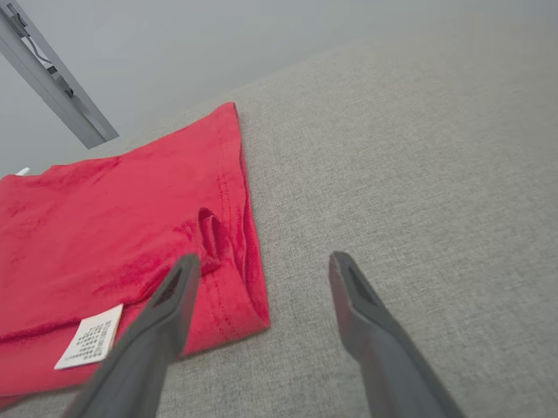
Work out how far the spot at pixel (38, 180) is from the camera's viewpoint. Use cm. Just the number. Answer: 26.6
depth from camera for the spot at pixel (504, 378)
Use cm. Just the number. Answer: 10.5
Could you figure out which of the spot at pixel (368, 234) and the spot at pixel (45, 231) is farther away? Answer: spot at pixel (45, 231)
